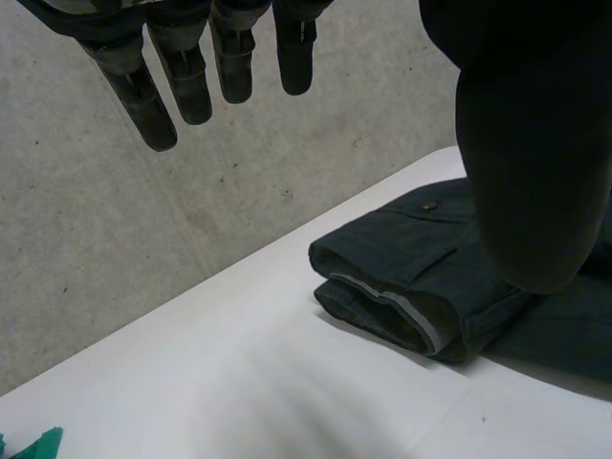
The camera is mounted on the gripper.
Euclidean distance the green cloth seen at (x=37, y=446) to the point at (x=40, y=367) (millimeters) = 271
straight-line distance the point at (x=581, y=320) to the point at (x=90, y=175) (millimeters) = 654
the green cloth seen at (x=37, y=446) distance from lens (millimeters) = 361
